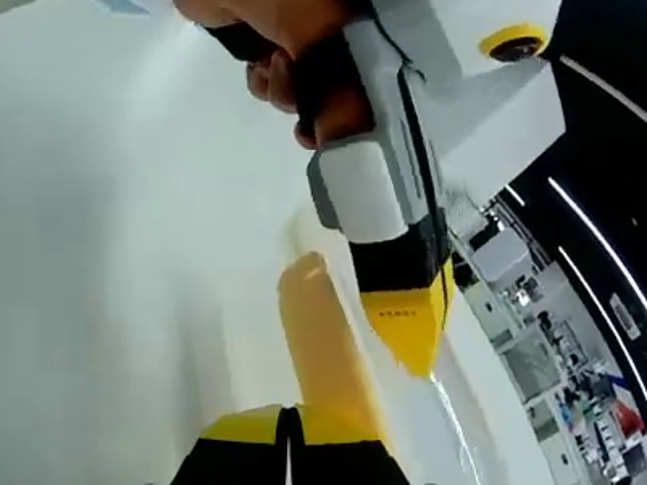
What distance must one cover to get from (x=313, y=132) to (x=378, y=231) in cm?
4.0

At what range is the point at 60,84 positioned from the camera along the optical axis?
208 mm

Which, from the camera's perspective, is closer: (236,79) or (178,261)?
(178,261)

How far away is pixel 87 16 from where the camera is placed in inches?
13.48

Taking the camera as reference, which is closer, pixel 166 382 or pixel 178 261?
pixel 166 382

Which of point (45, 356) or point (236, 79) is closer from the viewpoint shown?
point (45, 356)

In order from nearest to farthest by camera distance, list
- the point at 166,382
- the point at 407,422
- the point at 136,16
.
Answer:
the point at 166,382 → the point at 407,422 → the point at 136,16

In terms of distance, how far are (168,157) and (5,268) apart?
18.7 centimetres

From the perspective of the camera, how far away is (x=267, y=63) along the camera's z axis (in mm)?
144

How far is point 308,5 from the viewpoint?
85mm

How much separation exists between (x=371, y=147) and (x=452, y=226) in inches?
107.77

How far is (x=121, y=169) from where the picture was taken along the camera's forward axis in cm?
21.1

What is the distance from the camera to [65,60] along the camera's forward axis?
0.235 m

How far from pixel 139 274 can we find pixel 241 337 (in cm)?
7.3

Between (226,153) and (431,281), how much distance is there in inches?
12.46

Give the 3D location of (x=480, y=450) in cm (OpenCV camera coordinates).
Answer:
(21.6, 27.0, 35.7)

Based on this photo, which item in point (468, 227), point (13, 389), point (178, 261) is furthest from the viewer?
point (468, 227)

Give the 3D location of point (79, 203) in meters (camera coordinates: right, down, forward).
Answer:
(-0.142, -0.025, 0.163)

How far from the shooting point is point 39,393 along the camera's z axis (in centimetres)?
8.7

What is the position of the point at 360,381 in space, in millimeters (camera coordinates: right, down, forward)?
(15, 53, 123)

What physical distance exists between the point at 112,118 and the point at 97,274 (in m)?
0.169

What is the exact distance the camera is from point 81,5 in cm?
35.1

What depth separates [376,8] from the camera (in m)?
0.077
